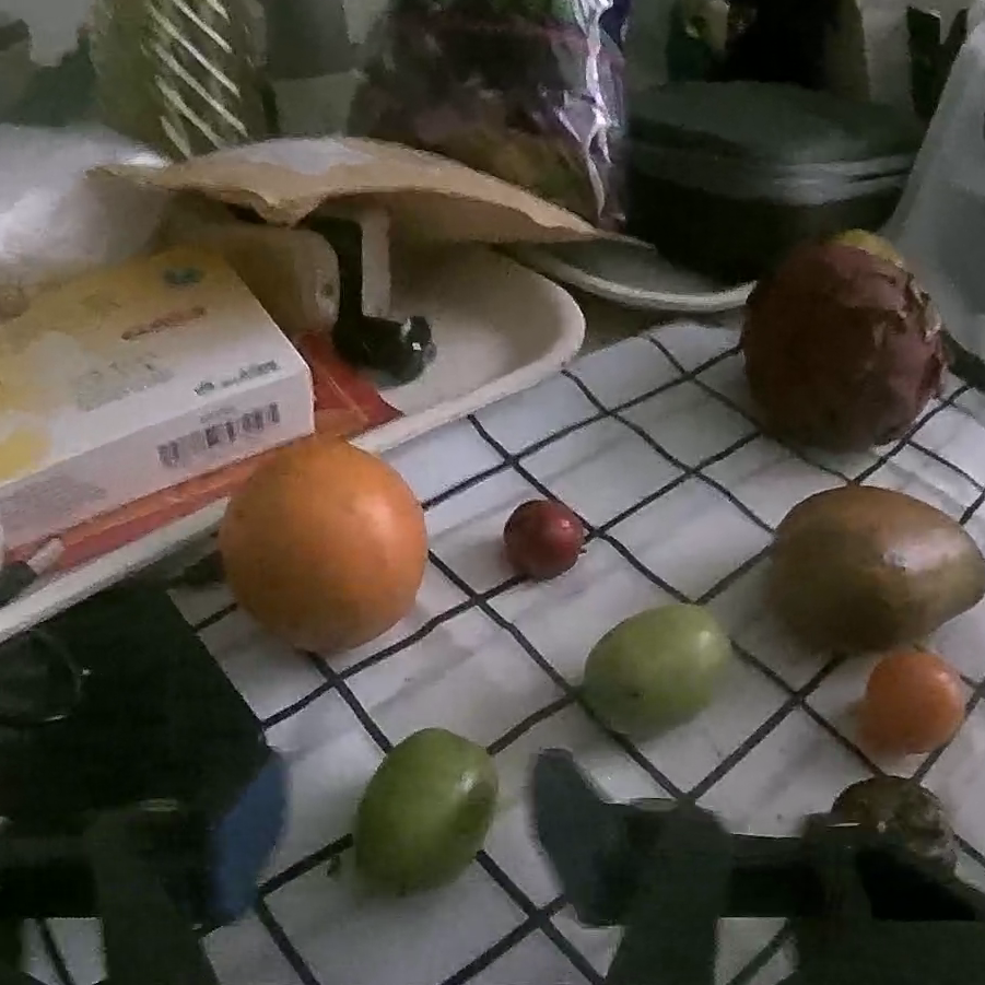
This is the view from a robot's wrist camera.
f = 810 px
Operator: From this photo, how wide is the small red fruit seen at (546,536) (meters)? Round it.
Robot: Around 0.02 m.
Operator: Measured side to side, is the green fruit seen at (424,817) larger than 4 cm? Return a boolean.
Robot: False
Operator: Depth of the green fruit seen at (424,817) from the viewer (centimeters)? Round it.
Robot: Around 16 cm.
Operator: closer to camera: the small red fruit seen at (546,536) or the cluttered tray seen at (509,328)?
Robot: The small red fruit.
